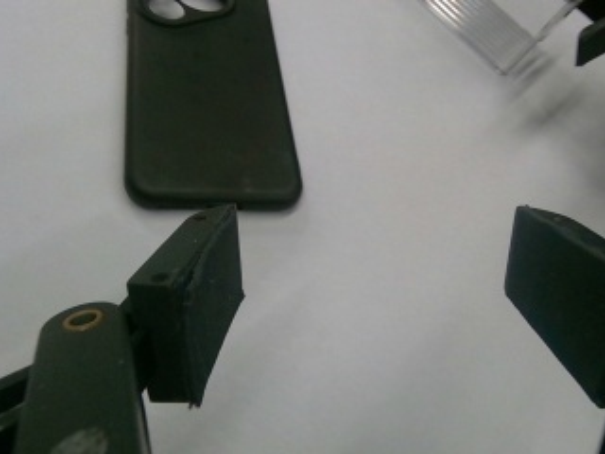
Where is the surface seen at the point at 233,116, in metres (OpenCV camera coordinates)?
(-0.033, -0.054, 0.204)

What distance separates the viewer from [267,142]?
0.20 metres

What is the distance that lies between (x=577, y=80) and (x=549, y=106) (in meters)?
0.07

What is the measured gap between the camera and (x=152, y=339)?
0.07 m

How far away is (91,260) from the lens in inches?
6.38

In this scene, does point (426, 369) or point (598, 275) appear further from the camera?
point (426, 369)

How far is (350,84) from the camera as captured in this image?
258 mm

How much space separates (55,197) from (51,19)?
0.10 metres

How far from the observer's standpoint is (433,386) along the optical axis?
0.597ft

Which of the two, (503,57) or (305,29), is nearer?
(305,29)

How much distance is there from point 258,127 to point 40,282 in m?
0.11

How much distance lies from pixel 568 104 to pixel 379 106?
0.20 m

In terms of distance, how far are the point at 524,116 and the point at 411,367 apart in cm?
23.2

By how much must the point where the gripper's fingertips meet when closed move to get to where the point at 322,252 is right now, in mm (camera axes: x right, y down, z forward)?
(-8, 10, 85)

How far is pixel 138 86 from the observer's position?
7.62 inches

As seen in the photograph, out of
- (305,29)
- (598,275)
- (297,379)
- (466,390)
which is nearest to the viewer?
(598,275)

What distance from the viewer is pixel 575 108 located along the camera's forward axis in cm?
34.0

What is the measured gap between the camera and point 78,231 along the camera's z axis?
16.5 centimetres

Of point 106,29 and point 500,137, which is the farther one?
point 500,137

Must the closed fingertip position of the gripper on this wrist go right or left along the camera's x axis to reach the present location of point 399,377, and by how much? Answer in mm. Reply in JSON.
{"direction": "right", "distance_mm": 25}

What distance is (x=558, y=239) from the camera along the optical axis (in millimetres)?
82

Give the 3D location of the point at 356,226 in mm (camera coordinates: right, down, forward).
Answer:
(28, 0, 209)

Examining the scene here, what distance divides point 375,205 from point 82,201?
0.447ft

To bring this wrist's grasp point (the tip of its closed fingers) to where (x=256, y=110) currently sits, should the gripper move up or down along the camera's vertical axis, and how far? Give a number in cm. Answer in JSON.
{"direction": "up", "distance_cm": 6.1}

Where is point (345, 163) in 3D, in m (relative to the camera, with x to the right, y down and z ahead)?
(0.024, -0.035, 0.226)

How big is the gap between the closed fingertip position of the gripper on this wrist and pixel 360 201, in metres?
0.11

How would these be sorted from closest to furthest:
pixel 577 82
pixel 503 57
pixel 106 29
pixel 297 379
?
1. pixel 297 379
2. pixel 106 29
3. pixel 503 57
4. pixel 577 82
